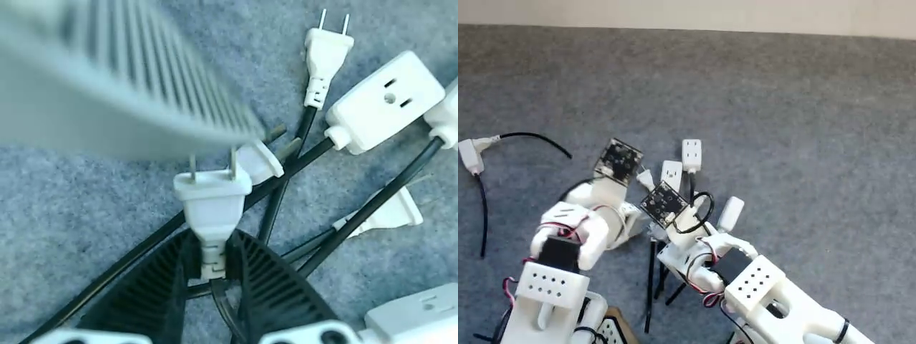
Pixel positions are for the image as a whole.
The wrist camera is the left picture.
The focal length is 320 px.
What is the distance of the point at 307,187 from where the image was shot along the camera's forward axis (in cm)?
16.5

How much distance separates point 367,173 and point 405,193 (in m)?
0.02

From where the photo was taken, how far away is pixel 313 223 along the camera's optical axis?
162 mm

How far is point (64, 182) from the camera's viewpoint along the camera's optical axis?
0.504ft

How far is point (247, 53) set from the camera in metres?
0.17

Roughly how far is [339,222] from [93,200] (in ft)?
0.39

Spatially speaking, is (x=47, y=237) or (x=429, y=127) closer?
(x=47, y=237)

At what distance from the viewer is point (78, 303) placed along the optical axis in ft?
0.47

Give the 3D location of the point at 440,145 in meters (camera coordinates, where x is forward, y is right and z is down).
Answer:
(0.160, 0.100, -0.013)

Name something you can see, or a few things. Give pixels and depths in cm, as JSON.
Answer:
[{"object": "white two-prong plug", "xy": [211, 197], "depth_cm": 10.3}]

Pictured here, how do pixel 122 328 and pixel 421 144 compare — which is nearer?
pixel 122 328

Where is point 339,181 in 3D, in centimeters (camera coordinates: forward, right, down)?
(16.7, 5.3, 0.4)

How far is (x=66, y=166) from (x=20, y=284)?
56mm

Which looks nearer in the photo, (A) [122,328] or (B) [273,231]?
(A) [122,328]

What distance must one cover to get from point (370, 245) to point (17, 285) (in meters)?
0.17

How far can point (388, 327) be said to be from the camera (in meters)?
0.14

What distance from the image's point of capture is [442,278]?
0.529ft

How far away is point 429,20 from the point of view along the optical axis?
18.1cm
